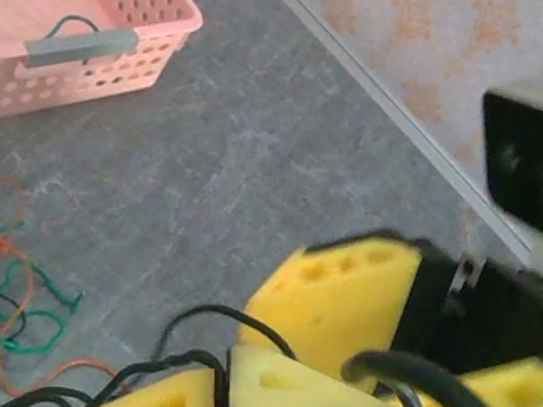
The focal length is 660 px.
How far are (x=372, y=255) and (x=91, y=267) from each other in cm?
23.8

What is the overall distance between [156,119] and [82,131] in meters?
0.064

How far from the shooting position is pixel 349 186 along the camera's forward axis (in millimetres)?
573

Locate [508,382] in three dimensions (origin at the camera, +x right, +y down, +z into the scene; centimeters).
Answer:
(5.7, 4.3, 17.0)

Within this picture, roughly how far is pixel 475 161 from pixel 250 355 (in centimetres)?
69.4

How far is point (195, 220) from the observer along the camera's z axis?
18.64 inches

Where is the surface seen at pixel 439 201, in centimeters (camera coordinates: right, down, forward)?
(15.2, -0.3, 61.9)

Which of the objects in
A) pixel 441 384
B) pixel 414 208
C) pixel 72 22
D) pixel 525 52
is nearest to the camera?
pixel 441 384

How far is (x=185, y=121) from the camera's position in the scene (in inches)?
20.59

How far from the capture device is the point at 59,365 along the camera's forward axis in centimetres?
37.1

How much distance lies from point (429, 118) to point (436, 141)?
0.090 ft

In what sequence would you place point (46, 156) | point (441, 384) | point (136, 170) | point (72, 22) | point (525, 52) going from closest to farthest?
1. point (441, 384)
2. point (46, 156)
3. point (136, 170)
4. point (72, 22)
5. point (525, 52)

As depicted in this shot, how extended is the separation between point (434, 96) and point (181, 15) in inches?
14.19

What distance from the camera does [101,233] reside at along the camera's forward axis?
43.1 centimetres

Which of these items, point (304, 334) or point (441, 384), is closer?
point (441, 384)

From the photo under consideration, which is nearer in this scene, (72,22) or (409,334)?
(409,334)

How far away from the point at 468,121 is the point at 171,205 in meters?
0.393

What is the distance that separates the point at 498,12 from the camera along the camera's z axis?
0.664 meters

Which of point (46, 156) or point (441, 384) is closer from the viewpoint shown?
point (441, 384)

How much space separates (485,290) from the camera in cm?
22.2

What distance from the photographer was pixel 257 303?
8.26 inches

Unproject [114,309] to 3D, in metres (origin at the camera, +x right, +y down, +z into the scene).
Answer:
(-0.097, 0.065, 0.406)

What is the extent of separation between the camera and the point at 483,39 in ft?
2.243
